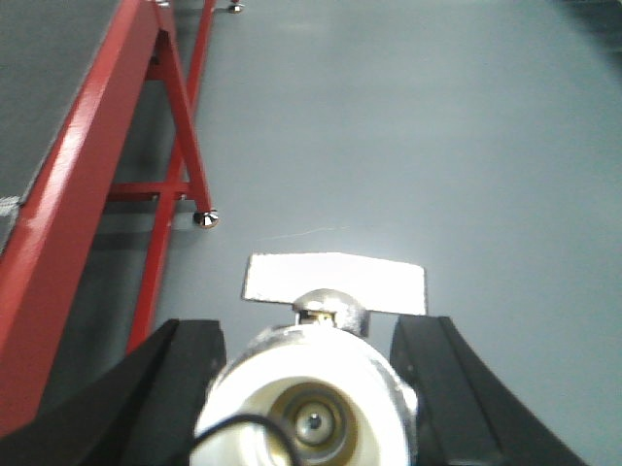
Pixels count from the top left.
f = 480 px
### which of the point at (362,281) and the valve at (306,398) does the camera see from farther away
point at (362,281)

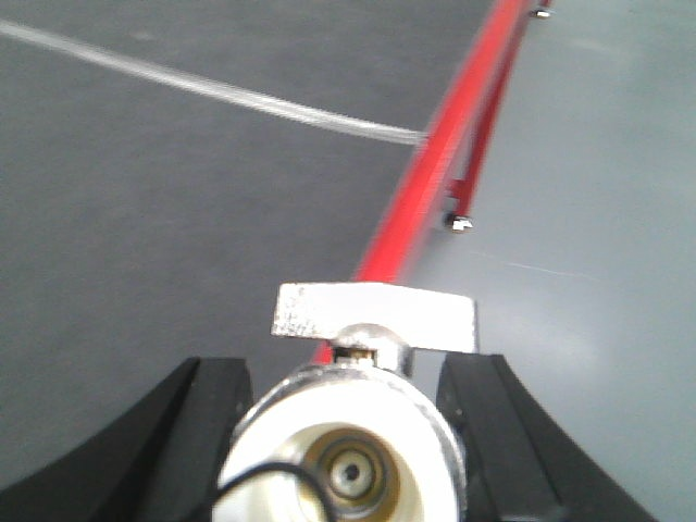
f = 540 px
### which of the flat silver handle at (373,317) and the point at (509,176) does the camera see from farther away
point at (509,176)

